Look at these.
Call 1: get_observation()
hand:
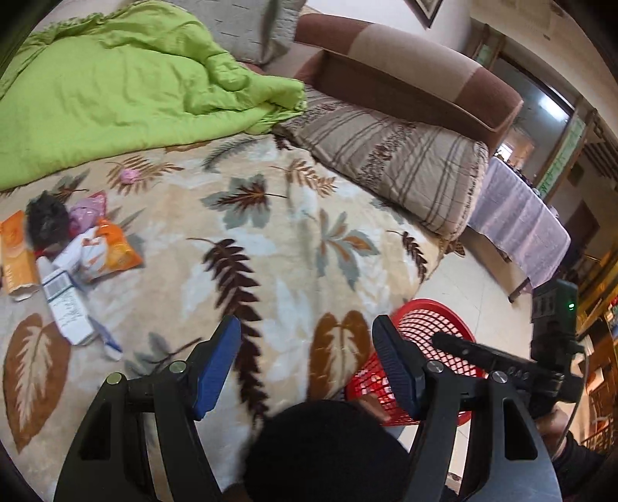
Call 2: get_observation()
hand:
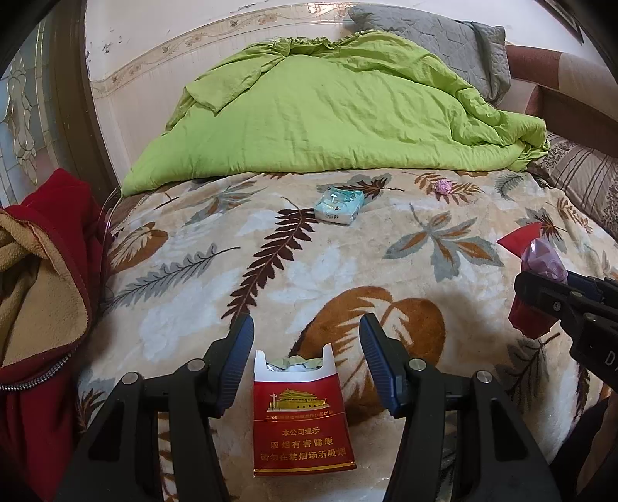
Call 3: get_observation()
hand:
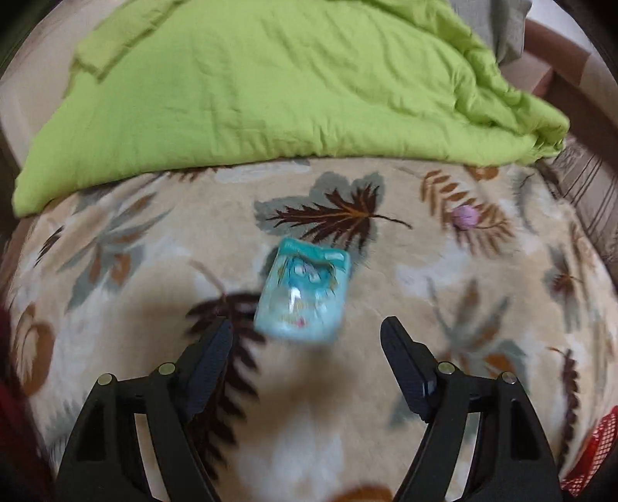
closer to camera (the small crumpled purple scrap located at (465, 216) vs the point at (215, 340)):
point at (215, 340)
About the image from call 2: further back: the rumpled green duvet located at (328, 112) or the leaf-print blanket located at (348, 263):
rumpled green duvet
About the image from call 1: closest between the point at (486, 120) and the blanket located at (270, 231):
blanket located at (270, 231)
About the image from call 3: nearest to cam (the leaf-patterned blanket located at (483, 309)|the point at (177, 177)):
leaf-patterned blanket located at (483, 309)
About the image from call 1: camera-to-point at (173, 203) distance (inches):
11.8
